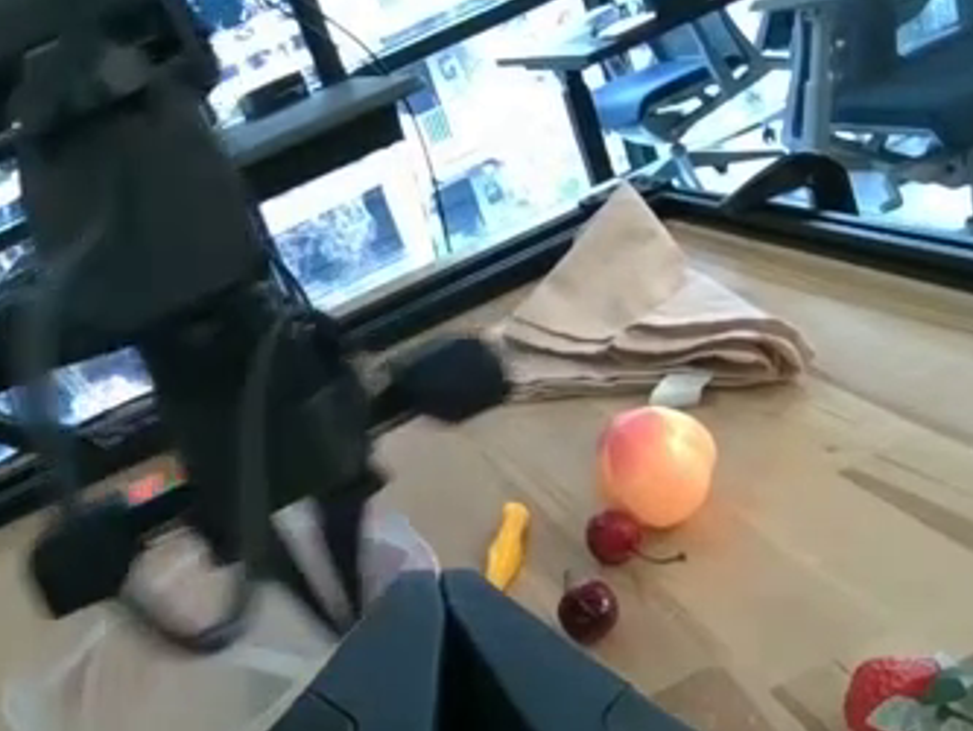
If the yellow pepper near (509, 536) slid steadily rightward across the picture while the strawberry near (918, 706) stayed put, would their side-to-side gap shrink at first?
Yes
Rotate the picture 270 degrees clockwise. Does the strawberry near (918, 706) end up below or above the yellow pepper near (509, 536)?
Above
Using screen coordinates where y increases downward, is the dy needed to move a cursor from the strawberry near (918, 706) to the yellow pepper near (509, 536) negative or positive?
Negative
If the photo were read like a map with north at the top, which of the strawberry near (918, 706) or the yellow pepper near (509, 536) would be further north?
The yellow pepper
